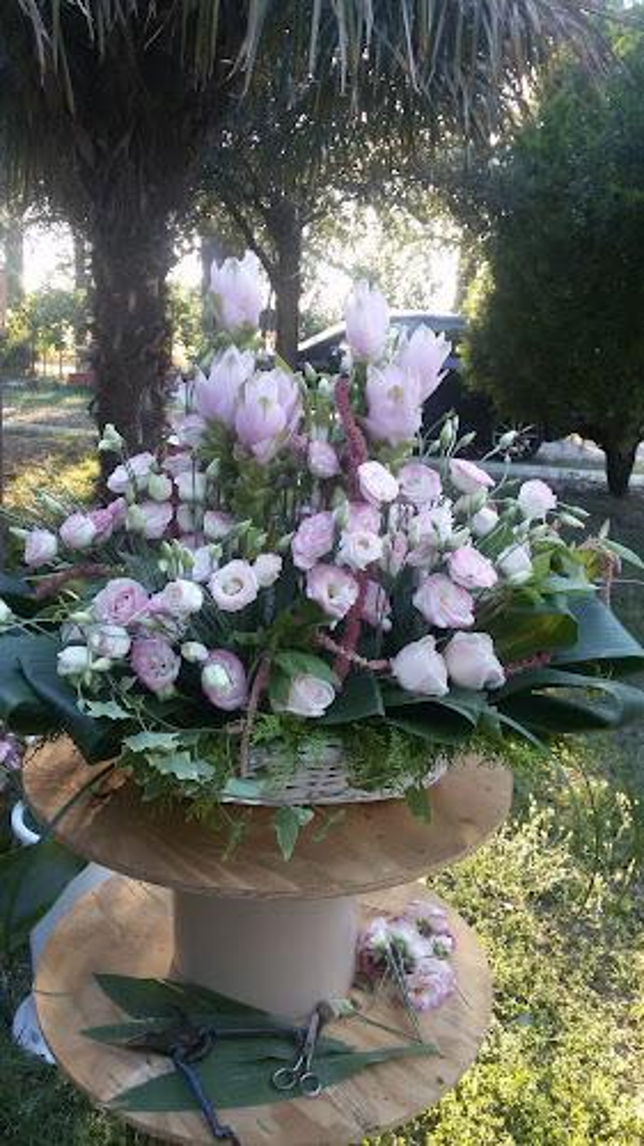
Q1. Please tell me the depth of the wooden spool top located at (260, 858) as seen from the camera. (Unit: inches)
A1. About 85.9 inches.

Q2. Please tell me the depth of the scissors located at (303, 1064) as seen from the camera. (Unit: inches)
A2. About 90.7 inches.

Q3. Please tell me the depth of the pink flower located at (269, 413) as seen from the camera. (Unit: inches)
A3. About 81.5 inches.

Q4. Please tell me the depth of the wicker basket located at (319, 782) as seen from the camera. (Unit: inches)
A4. About 84.3 inches.

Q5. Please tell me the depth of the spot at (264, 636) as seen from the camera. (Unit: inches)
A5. About 82.8 inches.

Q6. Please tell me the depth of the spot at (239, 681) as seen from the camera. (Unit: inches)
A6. About 82.0 inches.

